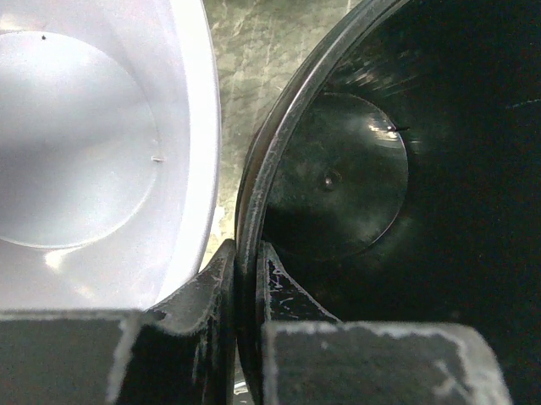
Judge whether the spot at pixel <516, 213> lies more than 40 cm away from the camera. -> nope
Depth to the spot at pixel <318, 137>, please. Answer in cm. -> 22
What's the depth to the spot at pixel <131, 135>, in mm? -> 350
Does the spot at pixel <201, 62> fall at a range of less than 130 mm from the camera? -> yep
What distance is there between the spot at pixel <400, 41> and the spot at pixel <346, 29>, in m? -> 0.07
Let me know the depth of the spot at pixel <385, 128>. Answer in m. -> 0.23
